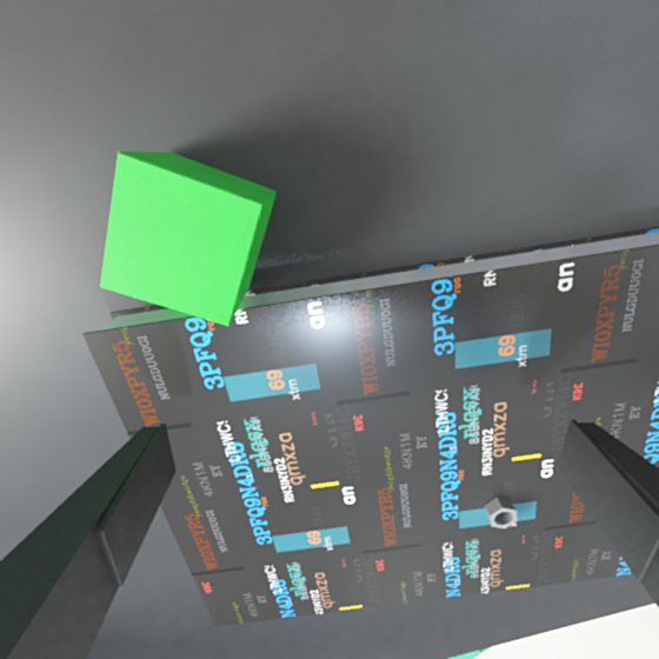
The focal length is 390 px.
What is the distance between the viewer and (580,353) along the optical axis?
123mm

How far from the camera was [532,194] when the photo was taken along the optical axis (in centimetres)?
12.1

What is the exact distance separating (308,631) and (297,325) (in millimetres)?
184

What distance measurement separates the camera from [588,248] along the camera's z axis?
0.121 m

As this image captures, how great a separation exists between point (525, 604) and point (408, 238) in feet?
0.666

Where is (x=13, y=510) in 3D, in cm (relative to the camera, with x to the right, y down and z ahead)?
(-13.4, 7.7, 16.7)

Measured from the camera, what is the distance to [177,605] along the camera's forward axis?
196mm

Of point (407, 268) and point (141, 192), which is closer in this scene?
point (141, 192)

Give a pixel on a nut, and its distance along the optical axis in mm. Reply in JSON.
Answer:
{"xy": [500, 517], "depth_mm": 149}

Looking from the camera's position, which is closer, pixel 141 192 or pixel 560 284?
pixel 141 192

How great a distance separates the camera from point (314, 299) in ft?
0.373

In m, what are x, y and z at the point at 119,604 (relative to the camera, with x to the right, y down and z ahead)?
(-0.104, 0.136, 0.194)

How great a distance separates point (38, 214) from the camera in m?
0.119

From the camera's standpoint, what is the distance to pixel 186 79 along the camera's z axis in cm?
10.6

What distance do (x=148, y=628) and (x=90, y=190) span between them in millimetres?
215

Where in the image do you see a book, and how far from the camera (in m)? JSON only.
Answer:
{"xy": [394, 424], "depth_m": 0.132}

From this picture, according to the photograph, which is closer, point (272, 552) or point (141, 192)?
point (141, 192)

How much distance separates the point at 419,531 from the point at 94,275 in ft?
0.489

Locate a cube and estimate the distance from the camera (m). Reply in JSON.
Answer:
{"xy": [184, 234], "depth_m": 0.091}

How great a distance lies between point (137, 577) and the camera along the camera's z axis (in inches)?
7.35
